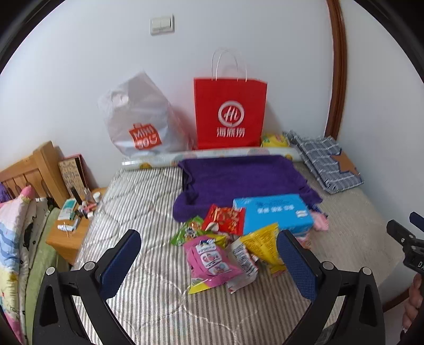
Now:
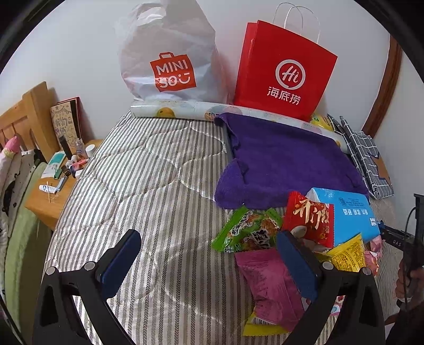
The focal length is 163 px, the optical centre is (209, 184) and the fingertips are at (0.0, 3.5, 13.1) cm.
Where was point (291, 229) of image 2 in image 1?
[207, 226]
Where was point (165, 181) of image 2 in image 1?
[146, 211]
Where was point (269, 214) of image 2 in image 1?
[195, 219]
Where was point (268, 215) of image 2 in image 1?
[194, 220]
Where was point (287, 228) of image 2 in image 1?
[205, 226]
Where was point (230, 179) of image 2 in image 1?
[179, 204]
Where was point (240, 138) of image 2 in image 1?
[194, 176]
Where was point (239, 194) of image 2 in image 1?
[185, 212]
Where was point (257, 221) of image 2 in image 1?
[189, 224]
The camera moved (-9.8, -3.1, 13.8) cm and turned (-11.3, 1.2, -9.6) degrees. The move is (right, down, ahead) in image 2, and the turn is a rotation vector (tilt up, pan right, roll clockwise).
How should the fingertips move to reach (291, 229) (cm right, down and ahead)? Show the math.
Same point in image 1: (207, 226)
Lens distortion: too large to triangulate
Depth ≈ 14.3 cm
Right of the camera ≈ 8.2 cm
Down from the camera ≈ 4.5 cm
Offset = (right, down, depth) - fingertips = (8.2, 4.5, 14.3) - (0.0, 3.5, 13.1) = (8.2, 1.0, 1.2) cm
If I closed now, would that point be between the fingertips? no
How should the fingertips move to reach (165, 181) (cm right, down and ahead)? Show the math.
Same point in image 1: (146, 211)
Lens distortion: too large to triangulate
Depth ≈ 23.4 cm
Right of the camera ≈ -6.5 cm
Down from the camera ≈ -0.5 cm
Offset = (right, down, depth) - fingertips = (-6.5, -0.5, 23.4) - (0.0, 3.5, 13.1) = (-6.5, -4.0, 10.3) cm
If I closed now, would that point be between the fingertips? no
